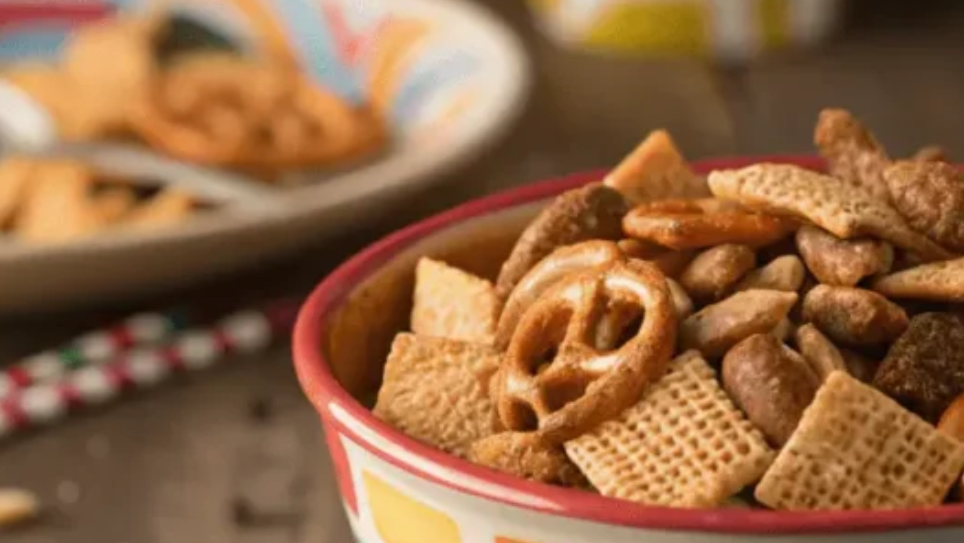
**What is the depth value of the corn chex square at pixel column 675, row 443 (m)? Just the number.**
0.476

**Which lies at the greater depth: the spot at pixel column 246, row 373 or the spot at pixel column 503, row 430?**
spot at pixel column 246, row 373

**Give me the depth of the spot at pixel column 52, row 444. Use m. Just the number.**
0.684

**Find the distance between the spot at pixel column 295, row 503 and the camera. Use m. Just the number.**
0.658

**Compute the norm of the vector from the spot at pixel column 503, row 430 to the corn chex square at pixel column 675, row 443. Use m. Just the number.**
0.031

